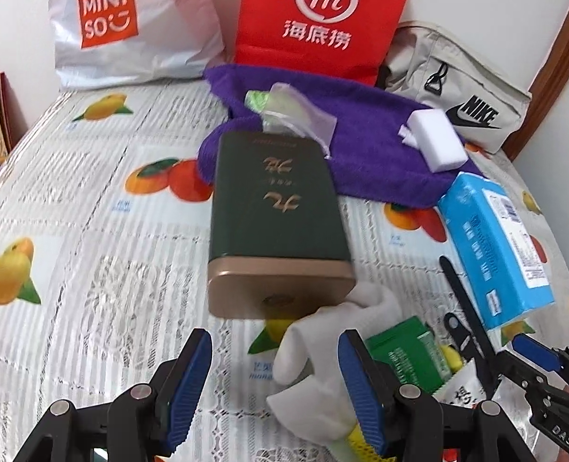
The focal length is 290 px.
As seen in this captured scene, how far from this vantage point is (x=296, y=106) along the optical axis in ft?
0.99

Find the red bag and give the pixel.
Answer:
(322, 6)

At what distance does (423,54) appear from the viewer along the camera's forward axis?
37.6 centimetres

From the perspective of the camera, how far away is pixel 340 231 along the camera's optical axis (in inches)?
6.42

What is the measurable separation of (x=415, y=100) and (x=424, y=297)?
357 millimetres

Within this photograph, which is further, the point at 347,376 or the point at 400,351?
the point at 400,351

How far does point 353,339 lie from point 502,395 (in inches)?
8.75

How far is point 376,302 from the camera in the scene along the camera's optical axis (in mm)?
189

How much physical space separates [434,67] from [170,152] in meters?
0.43

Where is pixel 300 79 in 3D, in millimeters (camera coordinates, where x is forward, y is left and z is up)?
(363, -23, 212)

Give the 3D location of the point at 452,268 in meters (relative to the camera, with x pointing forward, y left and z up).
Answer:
(0.254, -0.169, -0.034)

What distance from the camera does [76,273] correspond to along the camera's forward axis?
169mm

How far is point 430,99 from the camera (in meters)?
0.41

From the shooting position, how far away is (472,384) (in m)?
0.14

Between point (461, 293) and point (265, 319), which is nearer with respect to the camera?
point (265, 319)

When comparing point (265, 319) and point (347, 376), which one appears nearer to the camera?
point (347, 376)

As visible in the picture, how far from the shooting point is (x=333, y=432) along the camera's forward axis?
136 millimetres

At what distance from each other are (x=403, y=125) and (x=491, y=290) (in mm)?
246
